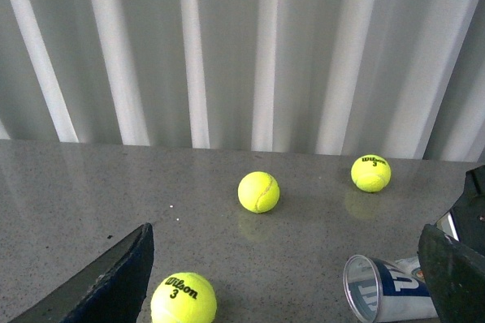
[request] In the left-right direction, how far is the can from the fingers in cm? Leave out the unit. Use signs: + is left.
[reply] -12.3
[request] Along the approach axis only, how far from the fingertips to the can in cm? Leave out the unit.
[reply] 14.0
